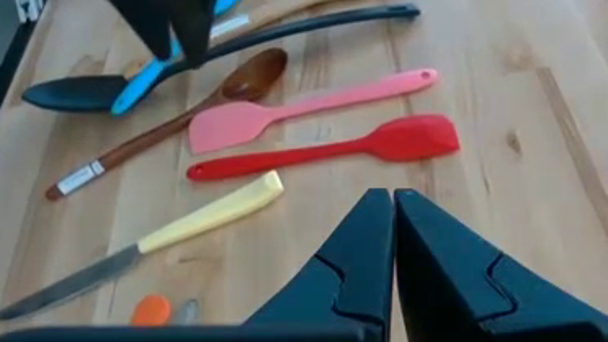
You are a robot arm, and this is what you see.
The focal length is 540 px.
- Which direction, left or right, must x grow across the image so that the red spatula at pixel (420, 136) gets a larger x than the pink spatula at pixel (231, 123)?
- right
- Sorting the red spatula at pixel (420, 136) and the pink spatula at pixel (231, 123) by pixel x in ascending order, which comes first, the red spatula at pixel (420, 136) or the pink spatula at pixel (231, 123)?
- the pink spatula
